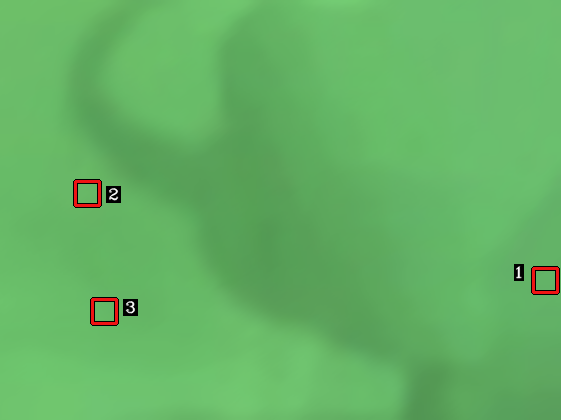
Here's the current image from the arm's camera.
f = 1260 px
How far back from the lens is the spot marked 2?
Somewhere near 262 mm.
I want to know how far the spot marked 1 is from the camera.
About 260 mm.
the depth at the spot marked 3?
That's 256 mm.
